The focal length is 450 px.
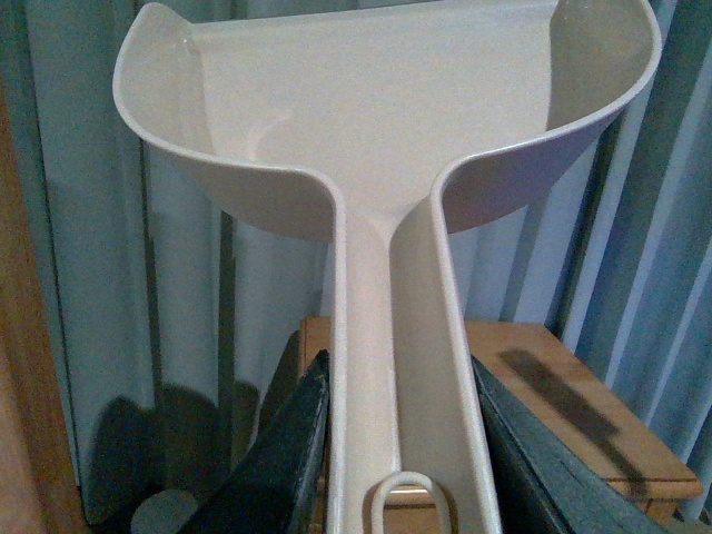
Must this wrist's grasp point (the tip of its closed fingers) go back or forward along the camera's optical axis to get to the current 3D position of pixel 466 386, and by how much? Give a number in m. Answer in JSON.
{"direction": "back", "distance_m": 0.023}

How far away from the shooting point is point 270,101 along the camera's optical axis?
223mm

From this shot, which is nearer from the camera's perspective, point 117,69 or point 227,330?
point 117,69

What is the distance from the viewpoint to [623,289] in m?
0.835

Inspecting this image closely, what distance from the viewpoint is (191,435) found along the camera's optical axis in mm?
877

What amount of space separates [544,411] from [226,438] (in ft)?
2.045

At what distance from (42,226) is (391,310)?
0.758m

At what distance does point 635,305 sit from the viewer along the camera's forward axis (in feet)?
2.765

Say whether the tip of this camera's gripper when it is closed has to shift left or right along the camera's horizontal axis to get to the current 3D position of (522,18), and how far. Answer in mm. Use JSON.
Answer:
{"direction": "right", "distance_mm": 74}

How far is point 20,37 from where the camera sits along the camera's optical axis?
0.606 m

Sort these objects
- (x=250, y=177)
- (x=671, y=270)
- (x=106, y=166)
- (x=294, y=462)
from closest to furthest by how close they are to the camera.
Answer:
(x=294, y=462) < (x=250, y=177) < (x=106, y=166) < (x=671, y=270)

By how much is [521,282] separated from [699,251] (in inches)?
13.08

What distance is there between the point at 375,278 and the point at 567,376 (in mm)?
723

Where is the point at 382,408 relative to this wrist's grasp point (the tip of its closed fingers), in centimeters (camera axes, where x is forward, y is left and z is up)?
(-0.3, 0.3, -0.9)

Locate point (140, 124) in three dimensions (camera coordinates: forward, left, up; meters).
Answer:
(0.157, 0.076, 0.053)

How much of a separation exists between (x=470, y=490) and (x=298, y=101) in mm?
198

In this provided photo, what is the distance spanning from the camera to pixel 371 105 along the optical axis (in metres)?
0.215

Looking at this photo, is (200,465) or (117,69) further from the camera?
(200,465)

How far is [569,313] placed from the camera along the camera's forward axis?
85.1cm

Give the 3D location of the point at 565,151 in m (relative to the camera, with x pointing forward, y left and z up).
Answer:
(0.119, -0.057, 0.033)

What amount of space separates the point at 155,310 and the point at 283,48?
0.681 metres

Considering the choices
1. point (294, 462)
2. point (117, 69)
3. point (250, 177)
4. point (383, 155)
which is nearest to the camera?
point (294, 462)

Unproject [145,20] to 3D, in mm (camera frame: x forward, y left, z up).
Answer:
(194, 93, 111)

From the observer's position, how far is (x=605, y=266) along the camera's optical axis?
0.856 m

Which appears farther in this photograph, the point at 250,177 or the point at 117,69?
the point at 117,69

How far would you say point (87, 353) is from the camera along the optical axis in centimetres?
77.2

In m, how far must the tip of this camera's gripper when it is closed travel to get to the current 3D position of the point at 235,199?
0.071
